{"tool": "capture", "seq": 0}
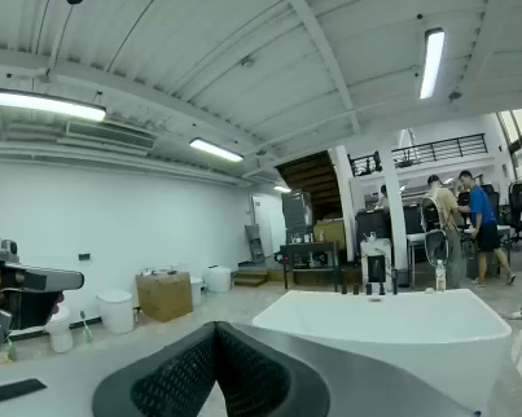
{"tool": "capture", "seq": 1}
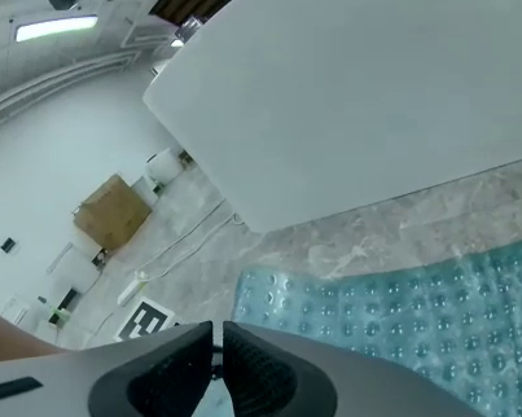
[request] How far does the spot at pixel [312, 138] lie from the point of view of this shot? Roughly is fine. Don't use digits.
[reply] forty-five centimetres
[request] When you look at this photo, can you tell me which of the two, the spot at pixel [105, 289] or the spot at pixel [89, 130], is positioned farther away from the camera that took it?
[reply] the spot at pixel [89, 130]
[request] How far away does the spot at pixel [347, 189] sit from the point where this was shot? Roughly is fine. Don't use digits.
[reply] fifty-two centimetres
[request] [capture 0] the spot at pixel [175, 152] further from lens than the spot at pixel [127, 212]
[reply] yep
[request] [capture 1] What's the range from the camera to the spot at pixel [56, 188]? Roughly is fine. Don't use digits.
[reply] one hundred seventy-seven centimetres
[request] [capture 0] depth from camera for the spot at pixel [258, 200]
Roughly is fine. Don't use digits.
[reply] six hundred thirty-nine centimetres
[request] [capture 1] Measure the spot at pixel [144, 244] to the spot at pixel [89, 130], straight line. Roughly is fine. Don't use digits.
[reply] two hundred fifty-seven centimetres
